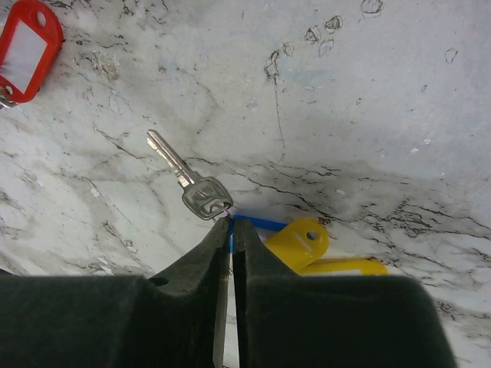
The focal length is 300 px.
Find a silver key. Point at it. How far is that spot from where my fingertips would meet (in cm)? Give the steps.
Where the fingertips would meet: at (233, 222), depth ≈ 14.9 cm
Silver key: at (203, 192), depth ≈ 14.5 cm
Forward = object depth - fingertip depth = 14.5 - 14.9 = -0.4 cm
Right of the fingertips ≈ -1.4 cm
Down from the fingertips ≈ -1.5 cm
Distance = sqrt(forward^2 + right^2 + down^2) = sqrt((-0.4)^2 + (-1.4)^2 + (-1.5)^2) = 2.1 cm
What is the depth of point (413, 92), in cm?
9.9
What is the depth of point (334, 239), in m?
0.144
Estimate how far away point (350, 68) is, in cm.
10.1
